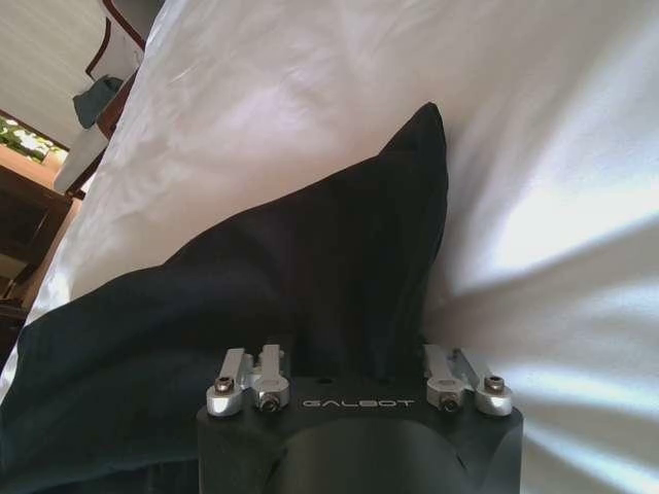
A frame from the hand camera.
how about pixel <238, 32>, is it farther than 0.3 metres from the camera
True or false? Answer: True
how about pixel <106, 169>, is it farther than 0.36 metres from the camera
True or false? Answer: True
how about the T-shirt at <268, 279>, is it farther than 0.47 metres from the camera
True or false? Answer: False
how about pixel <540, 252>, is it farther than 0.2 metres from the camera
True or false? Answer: False
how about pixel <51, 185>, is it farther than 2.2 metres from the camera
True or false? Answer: True
